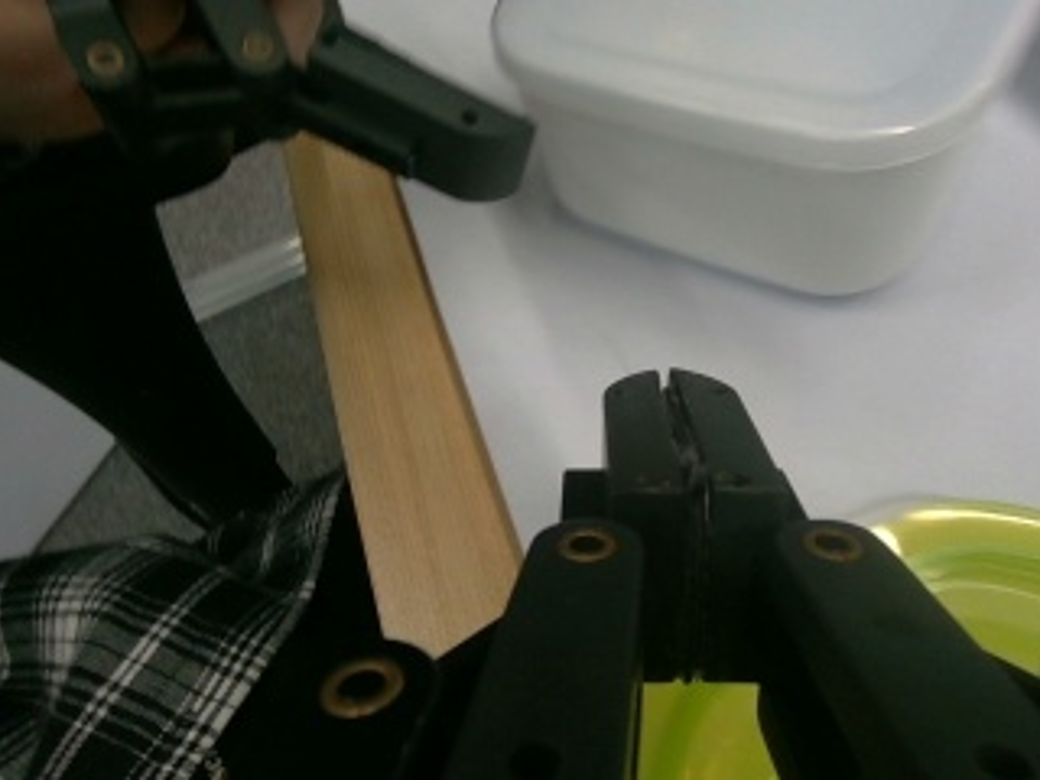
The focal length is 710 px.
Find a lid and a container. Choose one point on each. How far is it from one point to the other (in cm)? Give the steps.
Lid: at (693, 86), depth ≈ 15.4 cm
Container: at (755, 121), depth ≈ 14.7 cm
Difference across the image ≈ 1.6 cm
Depth difference = 15.4 - 14.7 = 0.7 cm
Distance = sqrt(difference across the image^2 + depth difference^2) = sqrt(1.6^2 + 0.7^2) = 1.7 cm
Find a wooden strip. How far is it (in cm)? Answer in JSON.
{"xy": [430, 502], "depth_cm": 20.7}
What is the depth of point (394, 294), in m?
0.252
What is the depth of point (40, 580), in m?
0.266
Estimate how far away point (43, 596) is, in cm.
25.8
